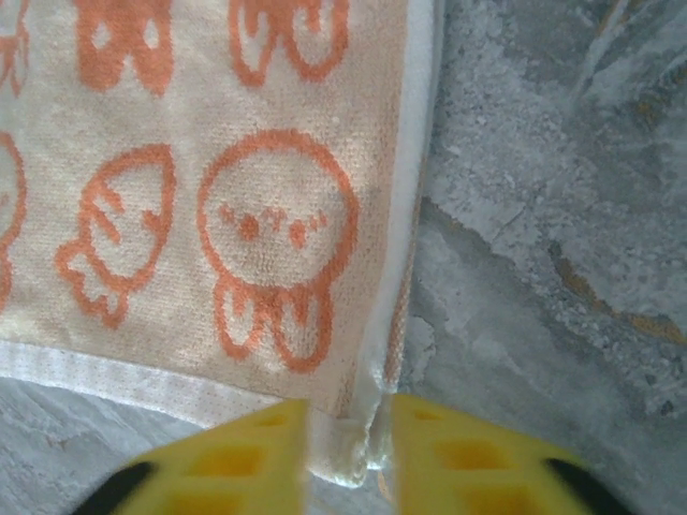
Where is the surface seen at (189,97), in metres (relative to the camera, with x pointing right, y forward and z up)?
(-0.045, 0.122, 0.047)

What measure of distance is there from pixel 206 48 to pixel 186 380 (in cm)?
9.7

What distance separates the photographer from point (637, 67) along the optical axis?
0.090 meters

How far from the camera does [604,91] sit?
0.092 m

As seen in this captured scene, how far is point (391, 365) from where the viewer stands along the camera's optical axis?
0.104 metres

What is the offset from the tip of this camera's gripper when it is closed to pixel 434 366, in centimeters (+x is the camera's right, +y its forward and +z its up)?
(2.2, 1.5, 0.7)

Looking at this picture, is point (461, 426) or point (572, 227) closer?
point (461, 426)

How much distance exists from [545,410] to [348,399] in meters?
0.047

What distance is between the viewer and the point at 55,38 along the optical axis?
5.34 inches

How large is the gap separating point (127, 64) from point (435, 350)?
0.410 feet

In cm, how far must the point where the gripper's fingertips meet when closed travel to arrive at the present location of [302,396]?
2.3

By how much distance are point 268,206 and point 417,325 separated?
51 mm

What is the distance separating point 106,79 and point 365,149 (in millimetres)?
89

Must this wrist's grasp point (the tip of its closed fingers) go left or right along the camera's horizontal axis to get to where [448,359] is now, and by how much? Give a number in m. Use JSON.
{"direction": "right", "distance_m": 0.025}

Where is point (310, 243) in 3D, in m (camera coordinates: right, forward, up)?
(-0.009, 0.110, 0.004)

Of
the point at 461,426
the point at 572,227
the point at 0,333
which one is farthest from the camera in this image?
the point at 0,333

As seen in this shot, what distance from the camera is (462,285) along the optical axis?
105 millimetres

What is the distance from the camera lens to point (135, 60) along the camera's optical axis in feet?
0.419

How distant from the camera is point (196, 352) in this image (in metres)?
0.123

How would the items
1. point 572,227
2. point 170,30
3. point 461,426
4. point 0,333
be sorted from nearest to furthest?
point 461,426 → point 572,227 → point 170,30 → point 0,333

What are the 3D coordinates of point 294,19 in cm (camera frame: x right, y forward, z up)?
(-1.3, 11.1, 6.3)

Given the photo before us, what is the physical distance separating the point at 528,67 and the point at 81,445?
0.192 metres

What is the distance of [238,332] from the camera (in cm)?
11.8

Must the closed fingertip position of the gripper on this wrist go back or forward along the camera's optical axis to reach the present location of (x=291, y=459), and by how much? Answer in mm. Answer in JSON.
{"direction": "back", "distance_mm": 17}

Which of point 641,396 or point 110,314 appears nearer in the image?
point 641,396

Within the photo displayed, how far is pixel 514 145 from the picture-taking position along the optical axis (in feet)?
0.326

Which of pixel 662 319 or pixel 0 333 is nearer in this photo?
pixel 662 319
